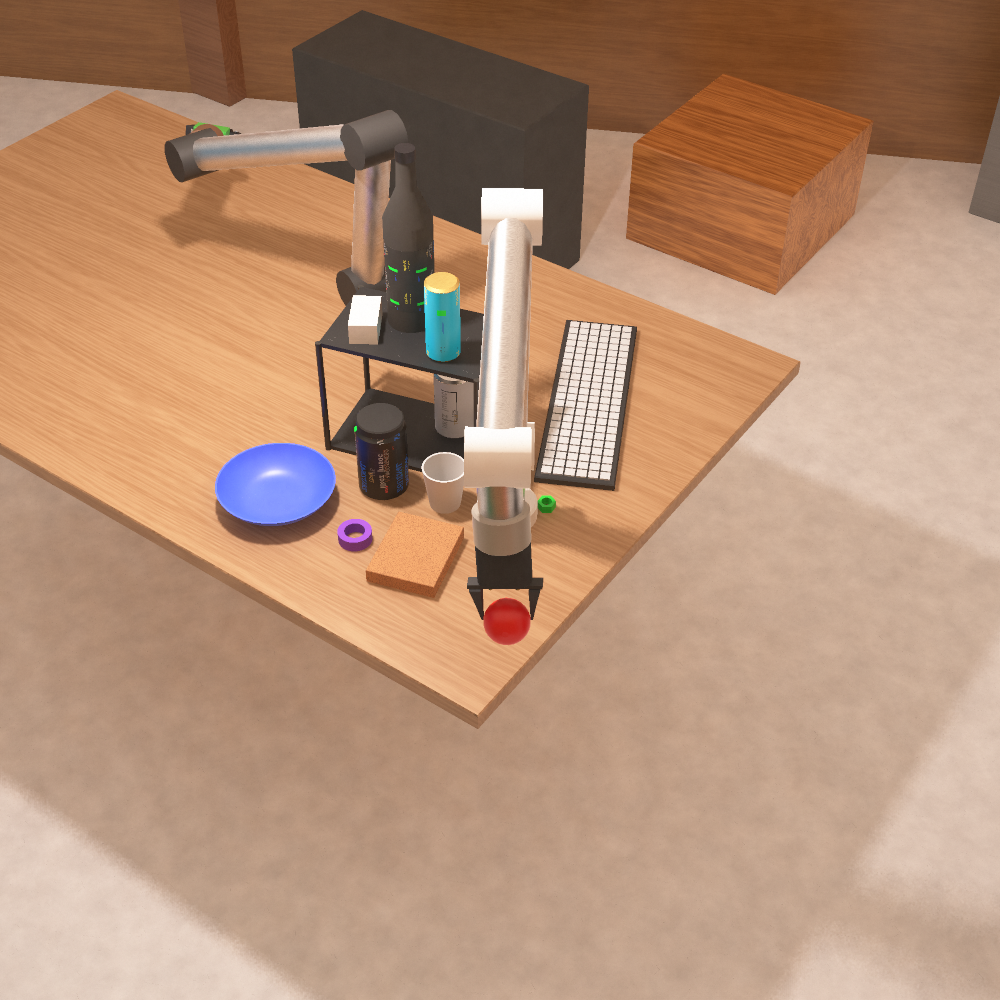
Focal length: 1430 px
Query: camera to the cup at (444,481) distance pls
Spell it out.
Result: seven feet
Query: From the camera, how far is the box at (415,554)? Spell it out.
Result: seven feet
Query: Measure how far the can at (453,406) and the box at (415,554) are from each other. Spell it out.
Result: one foot
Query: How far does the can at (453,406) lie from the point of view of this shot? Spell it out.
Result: eight feet
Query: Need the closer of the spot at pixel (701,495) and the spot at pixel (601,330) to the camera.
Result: the spot at pixel (601,330)
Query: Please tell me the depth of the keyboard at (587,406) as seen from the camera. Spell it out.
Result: eight feet
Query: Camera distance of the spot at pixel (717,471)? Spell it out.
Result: eleven feet
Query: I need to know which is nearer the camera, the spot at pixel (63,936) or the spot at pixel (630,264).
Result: the spot at pixel (63,936)
